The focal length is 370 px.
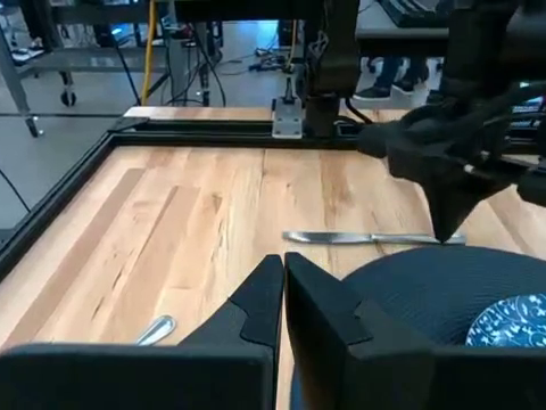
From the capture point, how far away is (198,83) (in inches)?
118.82

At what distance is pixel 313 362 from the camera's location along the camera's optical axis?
0.249ft

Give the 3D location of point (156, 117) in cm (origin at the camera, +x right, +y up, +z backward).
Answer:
(-23.5, 17.5, -72.7)

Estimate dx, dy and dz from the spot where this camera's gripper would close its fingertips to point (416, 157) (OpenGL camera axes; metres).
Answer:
(0.103, 0.055, -0.170)

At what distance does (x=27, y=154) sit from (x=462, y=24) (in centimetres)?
266.7

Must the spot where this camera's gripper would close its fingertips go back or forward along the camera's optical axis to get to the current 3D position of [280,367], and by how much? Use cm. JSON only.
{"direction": "forward", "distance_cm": 20.9}

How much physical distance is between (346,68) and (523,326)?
0.39m

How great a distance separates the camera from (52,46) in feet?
9.56

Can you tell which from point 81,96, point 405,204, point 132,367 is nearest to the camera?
point 132,367

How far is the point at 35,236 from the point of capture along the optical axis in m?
0.45

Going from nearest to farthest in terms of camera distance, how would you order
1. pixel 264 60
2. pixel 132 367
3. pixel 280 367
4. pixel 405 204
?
pixel 132 367 < pixel 280 367 < pixel 405 204 < pixel 264 60

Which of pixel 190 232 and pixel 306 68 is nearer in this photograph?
pixel 190 232

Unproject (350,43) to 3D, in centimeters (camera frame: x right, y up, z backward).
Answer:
(10.9, 22.7, -52.7)

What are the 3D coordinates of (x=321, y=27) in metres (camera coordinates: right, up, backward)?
(0.067, 0.249, -0.524)

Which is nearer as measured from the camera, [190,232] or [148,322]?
[148,322]

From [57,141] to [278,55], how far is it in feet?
7.32

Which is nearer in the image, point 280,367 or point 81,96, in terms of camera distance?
point 280,367

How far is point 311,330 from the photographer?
0.08m

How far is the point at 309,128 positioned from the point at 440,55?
0.44m

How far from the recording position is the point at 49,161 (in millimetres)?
2228

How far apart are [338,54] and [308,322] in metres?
0.52

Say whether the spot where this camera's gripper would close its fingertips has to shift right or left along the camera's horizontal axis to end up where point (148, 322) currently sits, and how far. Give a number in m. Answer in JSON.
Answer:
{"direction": "left", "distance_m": 0.125}

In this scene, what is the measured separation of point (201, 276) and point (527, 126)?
0.62 meters

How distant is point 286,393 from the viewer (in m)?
0.30

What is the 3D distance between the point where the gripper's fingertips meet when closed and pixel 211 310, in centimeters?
27.8

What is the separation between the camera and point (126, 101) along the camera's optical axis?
118.76 inches

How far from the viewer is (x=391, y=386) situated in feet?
0.15
